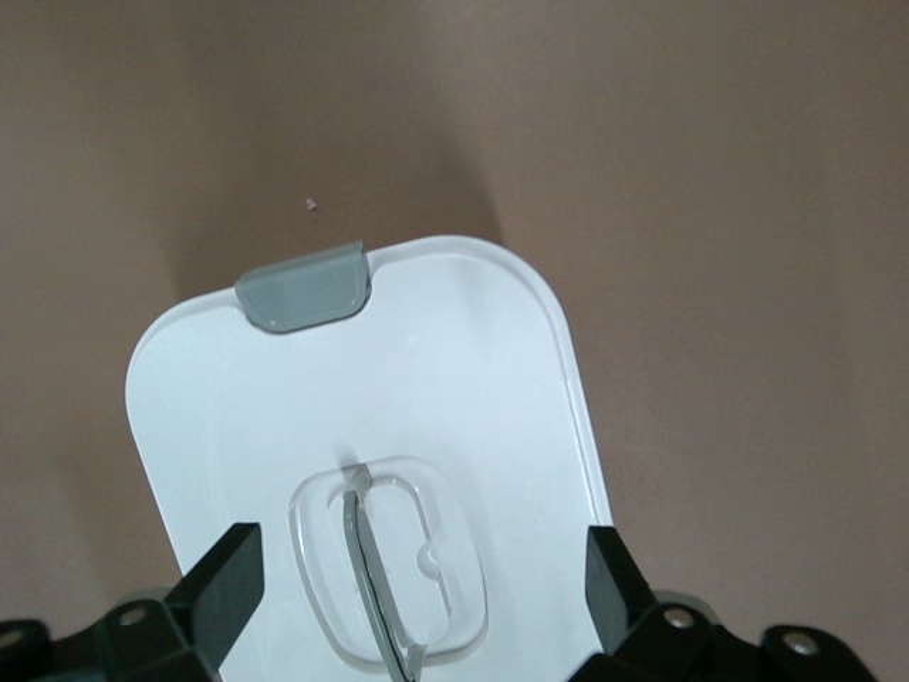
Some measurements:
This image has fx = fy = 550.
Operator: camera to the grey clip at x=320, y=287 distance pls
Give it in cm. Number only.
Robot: 25.5
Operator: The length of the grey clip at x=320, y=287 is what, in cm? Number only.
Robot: 6.3
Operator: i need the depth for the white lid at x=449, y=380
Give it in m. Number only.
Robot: 0.265
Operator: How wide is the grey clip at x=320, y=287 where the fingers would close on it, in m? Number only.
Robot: 0.032
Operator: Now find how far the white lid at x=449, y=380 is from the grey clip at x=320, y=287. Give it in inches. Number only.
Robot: 2.9
